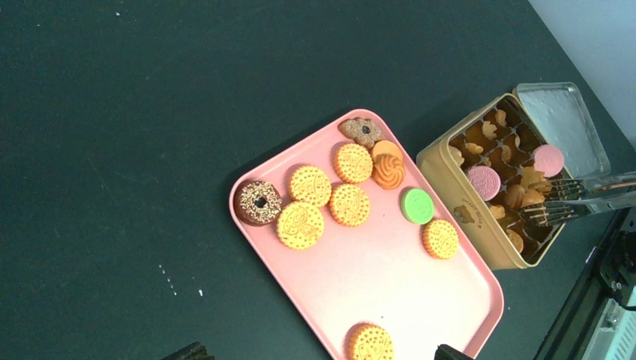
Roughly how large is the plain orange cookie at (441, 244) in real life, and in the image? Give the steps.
Real span ≈ 4.6 cm
Opposite edges: (441, 220), (441, 259)
Span in the image = 259 - 220 = 39 px
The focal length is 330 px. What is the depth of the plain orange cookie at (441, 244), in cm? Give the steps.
Distance = focal length × real span / span in the image = 330 × 4.6 / 39 = 38.9 cm
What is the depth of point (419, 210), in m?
0.389
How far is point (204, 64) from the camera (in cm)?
34.8
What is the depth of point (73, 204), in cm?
26.5
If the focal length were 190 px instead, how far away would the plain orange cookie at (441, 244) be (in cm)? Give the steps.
Distance = focal length × real span / span in the image = 190 × 4.6 / 39 = 22.4 cm
